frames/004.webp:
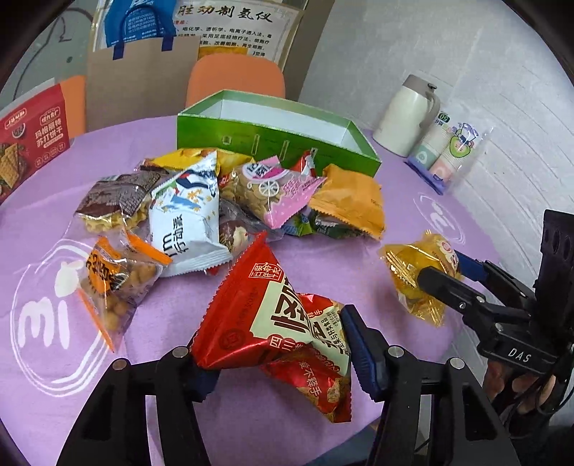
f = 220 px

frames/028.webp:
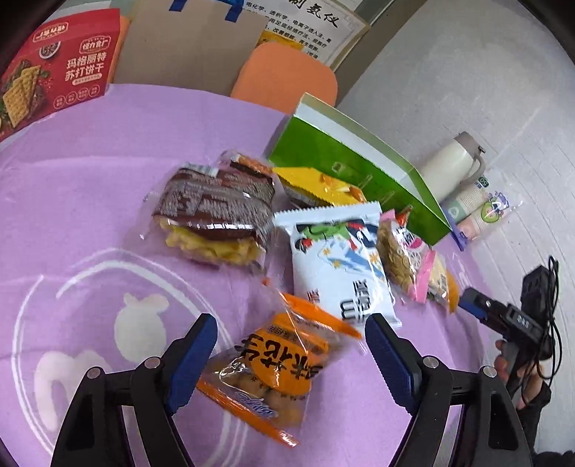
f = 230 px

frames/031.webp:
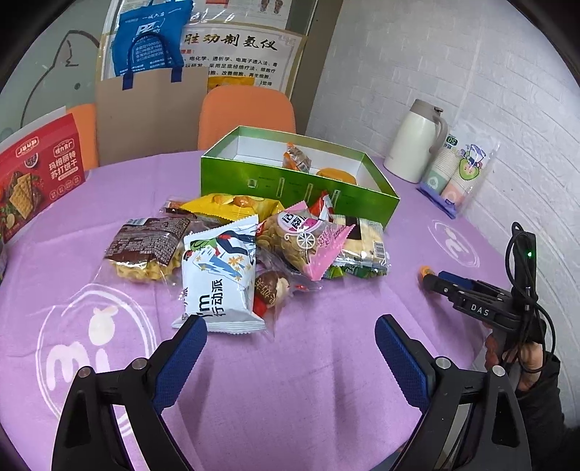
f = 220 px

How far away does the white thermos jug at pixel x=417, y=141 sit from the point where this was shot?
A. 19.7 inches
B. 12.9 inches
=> A
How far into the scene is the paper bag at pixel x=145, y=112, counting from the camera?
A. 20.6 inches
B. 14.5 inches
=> A
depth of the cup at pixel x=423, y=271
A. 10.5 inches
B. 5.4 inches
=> A
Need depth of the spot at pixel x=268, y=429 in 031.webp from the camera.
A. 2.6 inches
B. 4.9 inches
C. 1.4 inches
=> B
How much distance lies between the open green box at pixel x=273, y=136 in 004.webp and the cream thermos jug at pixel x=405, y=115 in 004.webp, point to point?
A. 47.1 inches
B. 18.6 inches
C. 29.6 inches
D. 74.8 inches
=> B
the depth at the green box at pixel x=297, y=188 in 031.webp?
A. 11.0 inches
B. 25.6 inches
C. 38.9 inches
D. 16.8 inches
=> A
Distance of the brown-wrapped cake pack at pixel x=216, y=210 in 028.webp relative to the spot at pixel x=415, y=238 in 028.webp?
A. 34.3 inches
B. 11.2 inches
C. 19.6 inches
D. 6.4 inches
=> D
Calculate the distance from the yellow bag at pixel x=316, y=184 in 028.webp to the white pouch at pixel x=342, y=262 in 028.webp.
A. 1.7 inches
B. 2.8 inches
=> B
